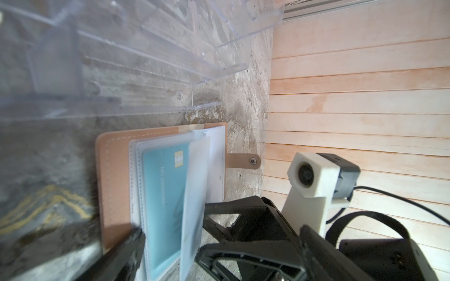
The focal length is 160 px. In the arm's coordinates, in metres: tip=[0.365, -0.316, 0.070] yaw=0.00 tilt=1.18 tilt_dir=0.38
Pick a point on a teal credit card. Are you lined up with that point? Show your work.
Teal credit card: at (164, 162)
Where the gripper would land if lowered vertically: (169, 217)
Gap right in the picture ≈ -0.002 m
Gap up in the picture ≈ 0.038 m
Picture right, in the arm's axes = (cos(yaw), sin(yaw)) = (cos(0.00), sin(0.00)) = (1.000, 0.000)
Picture up, in the arm's axes = (-sin(yaw), cos(yaw)) = (0.000, 1.000)
Move = gap right × picture right + gap up × picture up = -0.002 × (1.000, 0.000) + 0.038 × (0.000, 1.000) = (-0.002, 0.038) m
Target = tip + move = (0.365, -0.316) + (-0.002, 0.038) = (0.363, -0.278) m
Distance to move = √((-0.002)² + 0.038²) = 0.038 m
Lined up (within 0.02 m)? 0.038 ≥ 0.02, so no
